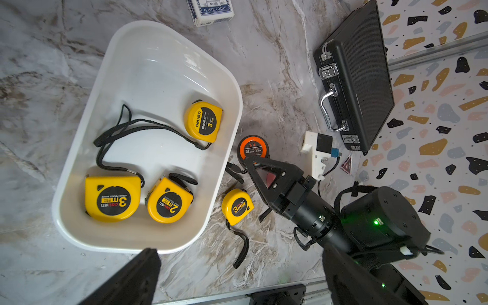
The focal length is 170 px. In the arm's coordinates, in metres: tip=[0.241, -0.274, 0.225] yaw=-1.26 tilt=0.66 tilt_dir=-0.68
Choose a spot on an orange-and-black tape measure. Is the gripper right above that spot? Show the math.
Orange-and-black tape measure: at (253, 148)
Where the gripper would land: (171, 181)
Gap right in the picture ≈ 0.137 m
Gap up in the picture ≈ 0.041 m
Picture right, in the arm's axes = (cos(yaw), sin(yaw)) = (cos(-1.26), sin(-1.26)) = (0.306, -0.952)
Picture up, in the arm's axes = (-sin(yaw), cos(yaw)) = (0.952, 0.306)
Move = gap right · picture right + gap up · picture up = 0.137 · (0.306, -0.952) + 0.041 · (0.952, 0.306) = (0.081, -0.118) m
New position = tip + move = (0.241, -0.274) + (0.081, -0.118) = (0.322, -0.392) m
Length of the move = √(0.081² + (-0.118)²) = 0.143 m
Lined up (within 0.02 m)? 0.143 ≥ 0.02, so no
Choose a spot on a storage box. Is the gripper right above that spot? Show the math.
Storage box: at (233, 87)
Where the gripper would land: (171, 181)
Gap right in the picture ≈ 0.083 m
Gap up in the picture ≈ 0.129 m
Picture right, in the arm's axes = (cos(yaw), sin(yaw)) = (cos(-1.26), sin(-1.26)) = (0.306, -0.952)
Picture up, in the arm's axes = (-sin(yaw), cos(yaw)) = (0.952, 0.306)
Move = gap right · picture right + gap up · picture up = 0.083 · (0.306, -0.952) + 0.129 · (0.952, 0.306) = (0.148, -0.040) m
New position = tip + move = (0.241, -0.274) + (0.148, -0.040) = (0.389, -0.314) m
Length of the move = √(0.148² + (-0.040)²) = 0.153 m
Lined up (within 0.02 m)? 0.153 ≥ 0.02, so no
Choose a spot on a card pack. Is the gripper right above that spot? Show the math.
Card pack: at (211, 10)
Where the gripper would land: (171, 181)
Gap right in the picture ≈ 0.070 m
Gap up in the picture ≈ 0.240 m
Picture right, in the arm's axes = (cos(yaw), sin(yaw)) = (cos(-1.26), sin(-1.26)) = (0.306, -0.952)
Picture up, in the arm's axes = (-sin(yaw), cos(yaw)) = (0.952, 0.306)
Move = gap right · picture right + gap up · picture up = 0.070 · (0.306, -0.952) + 0.240 · (0.952, 0.306) = (0.250, 0.007) m
New position = tip + move = (0.241, -0.274) + (0.250, 0.007) = (0.491, -0.267) m
Length of the move = √(0.250² + 0.007²) = 0.250 m
Lined up (within 0.02 m)? 0.250 ≥ 0.02, so no
